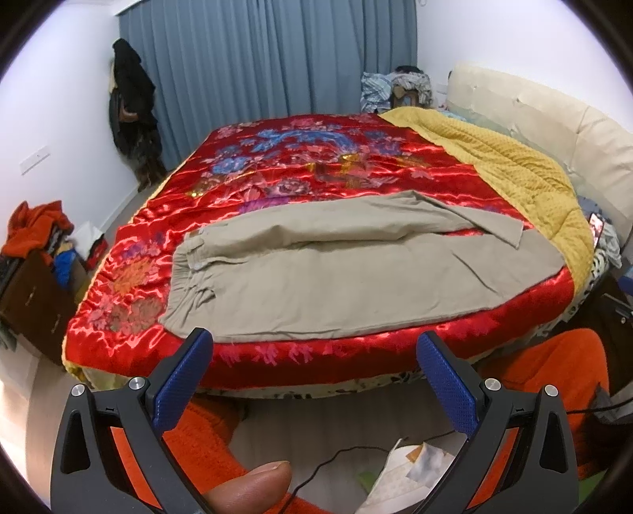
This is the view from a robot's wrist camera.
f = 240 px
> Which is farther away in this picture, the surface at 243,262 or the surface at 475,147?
The surface at 475,147.
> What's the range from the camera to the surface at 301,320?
13.7in.
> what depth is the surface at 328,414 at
25.9in.
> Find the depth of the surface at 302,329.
13.1in.
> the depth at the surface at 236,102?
81.2in.
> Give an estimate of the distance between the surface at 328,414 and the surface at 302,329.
19.9in.
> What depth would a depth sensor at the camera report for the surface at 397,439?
22.3in.
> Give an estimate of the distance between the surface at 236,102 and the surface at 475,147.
88.8in.
